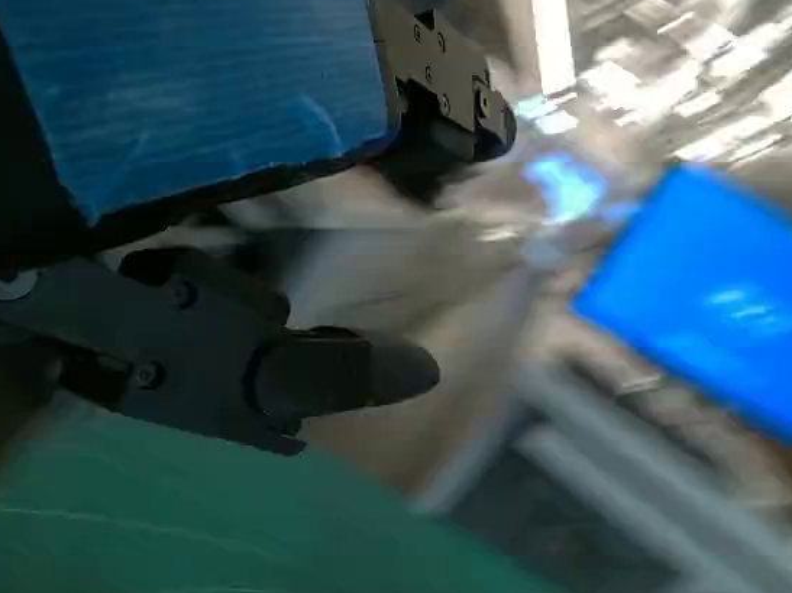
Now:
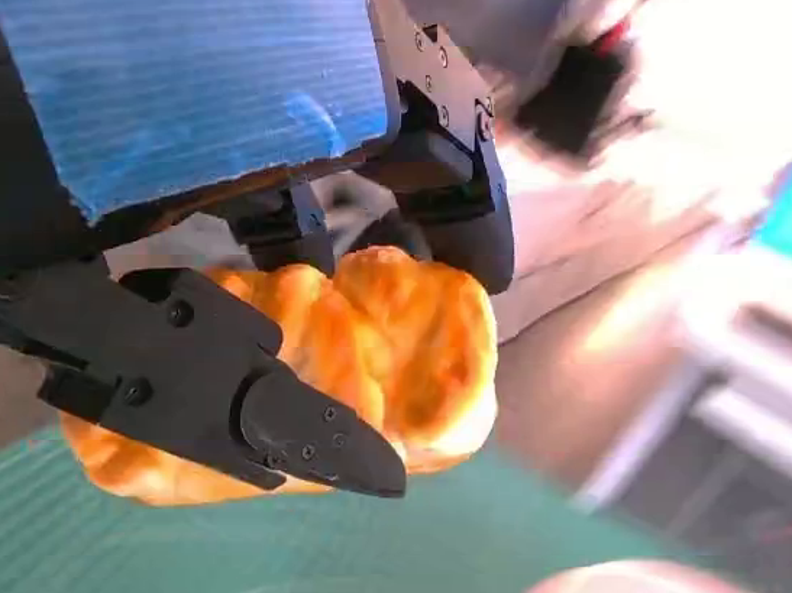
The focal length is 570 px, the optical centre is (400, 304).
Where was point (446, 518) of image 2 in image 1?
[379, 560]
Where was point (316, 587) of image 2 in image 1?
out of view
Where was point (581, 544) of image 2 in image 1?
[478, 576]
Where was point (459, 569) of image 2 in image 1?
out of view
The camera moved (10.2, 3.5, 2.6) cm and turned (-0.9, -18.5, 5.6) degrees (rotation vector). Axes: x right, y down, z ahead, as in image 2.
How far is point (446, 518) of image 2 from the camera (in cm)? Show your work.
In image 1: (379, 560)
Lens distortion: small
Corrected for the turn = (379, 560) rotated by (0.9, 18.5, -5.6) degrees = (593, 553)
Shift in x = 593 − 446 = 147 px
Pixels from centre = 593 − 400 = 193 px
Depth = (focal length × move right − pixels from centre × move ahead) ÷ shift = (570 × 10.2 − 193 × 2.6) ÷ 147 = (5814 − 501.8) ÷ 147 = 5312.2 ÷ 147 = 36.1 cm
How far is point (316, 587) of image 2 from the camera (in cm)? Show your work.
In image 1: out of view, so can't triangulate
Depth ≈ 28.5 cm
